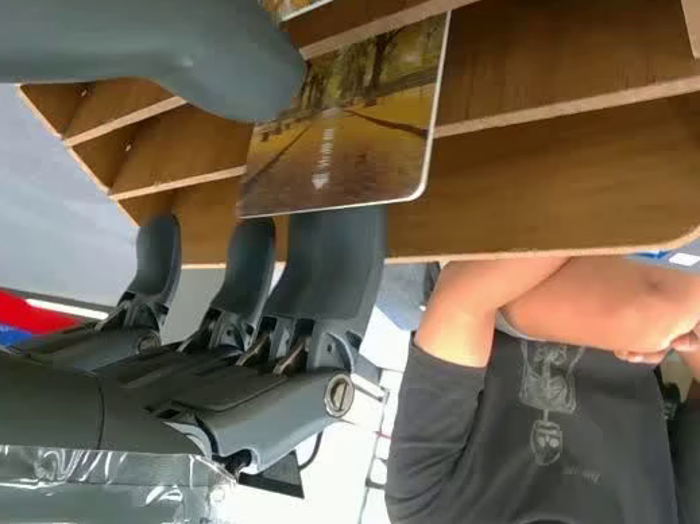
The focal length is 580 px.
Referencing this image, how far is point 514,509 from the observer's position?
0.719m

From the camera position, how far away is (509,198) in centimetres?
17.1

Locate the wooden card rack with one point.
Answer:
(560, 154)

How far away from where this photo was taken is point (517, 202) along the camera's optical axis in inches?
6.66

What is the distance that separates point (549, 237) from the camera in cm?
16.0

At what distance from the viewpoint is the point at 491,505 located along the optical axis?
2.377 ft

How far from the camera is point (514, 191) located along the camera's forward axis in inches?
6.73

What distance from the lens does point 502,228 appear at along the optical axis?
168 mm

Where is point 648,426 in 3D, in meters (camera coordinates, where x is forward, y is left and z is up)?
(0.779, -0.390, -0.216)

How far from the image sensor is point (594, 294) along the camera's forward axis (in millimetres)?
594
